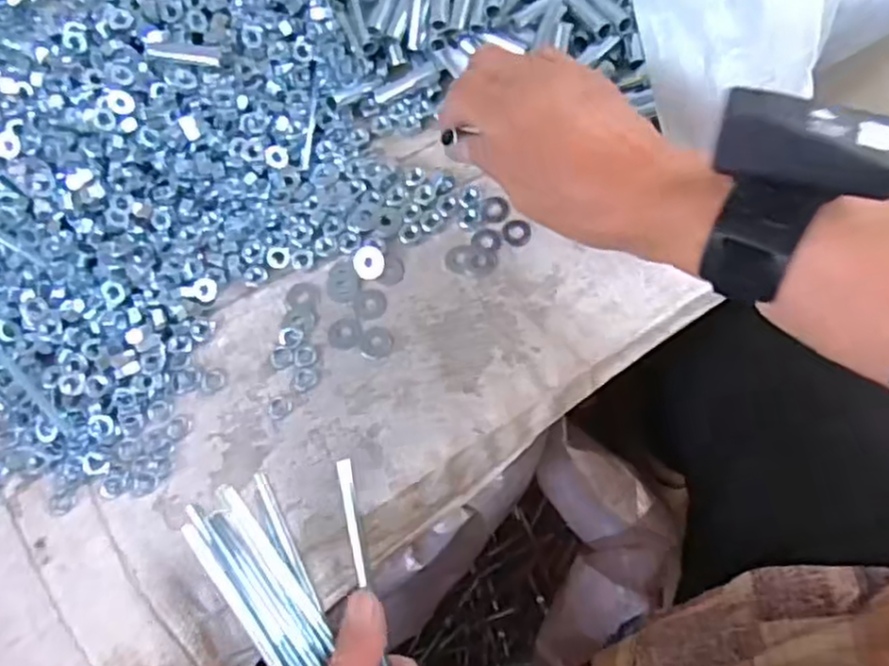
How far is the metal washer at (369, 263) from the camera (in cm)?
44.2
